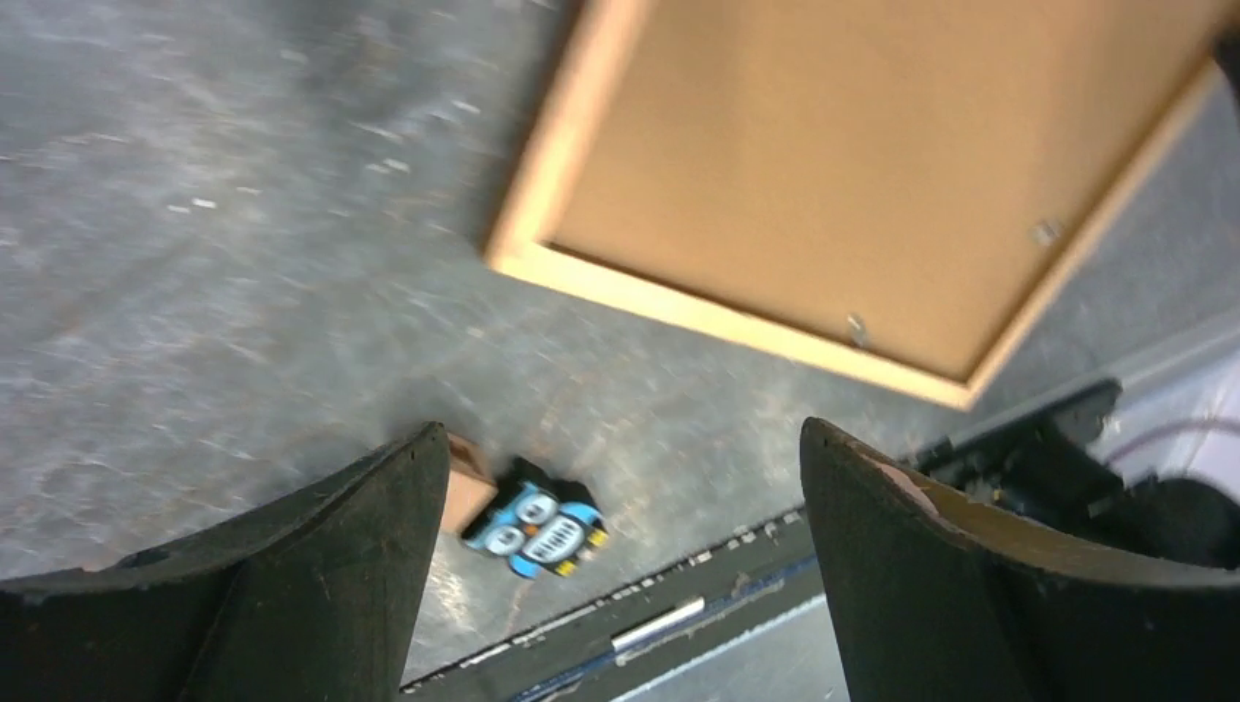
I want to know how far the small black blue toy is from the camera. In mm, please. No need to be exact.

310

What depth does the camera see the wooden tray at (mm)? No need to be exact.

305

